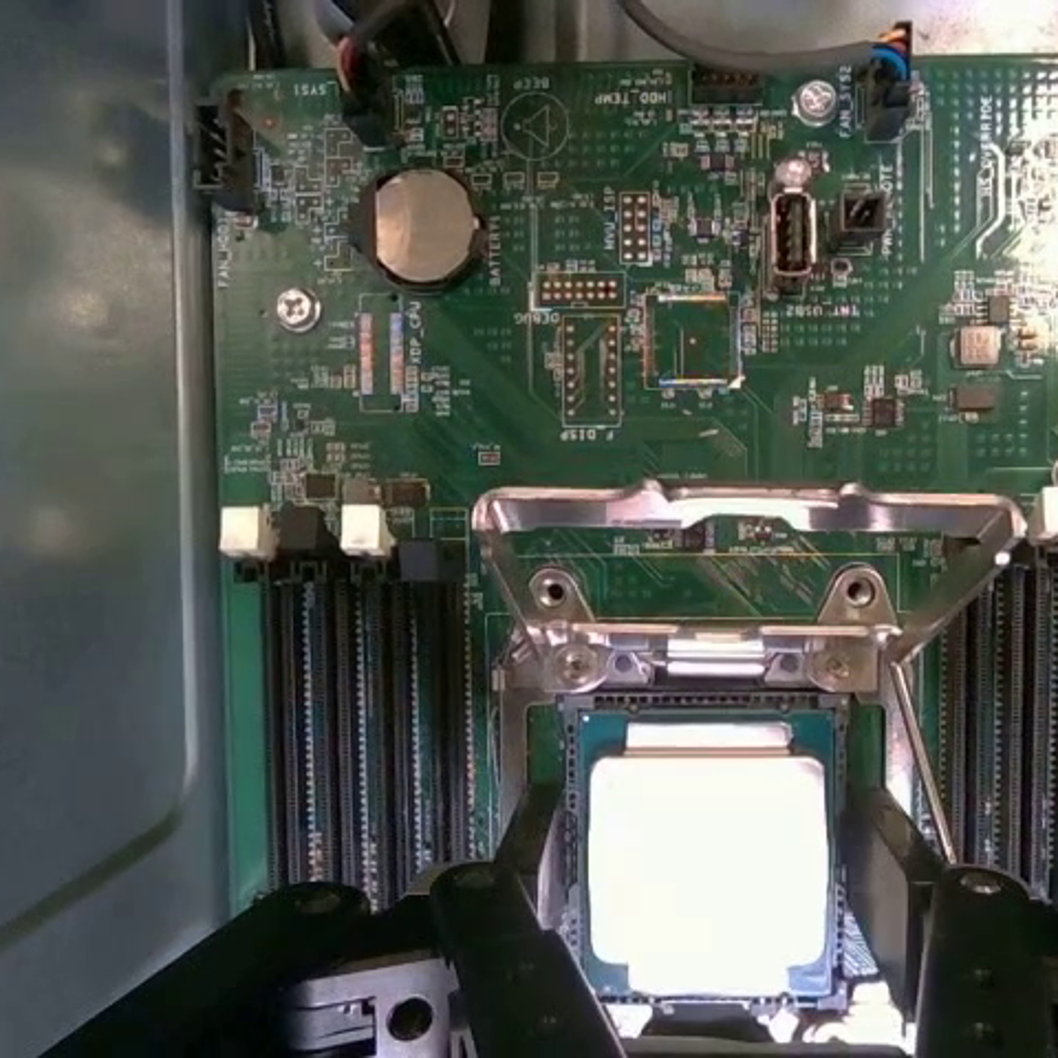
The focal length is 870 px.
Question: A curtain drawn sideways across the camera's view hides the cpu sooner than the coin battery near <424, 228>. Was it drawn from the right or left?
Answer: Right.

Question: Measuring each object's horizontal distance from the right edge of the image, which is closer, the coin battery near <424, 228> or the cpu?
Answer: The cpu.

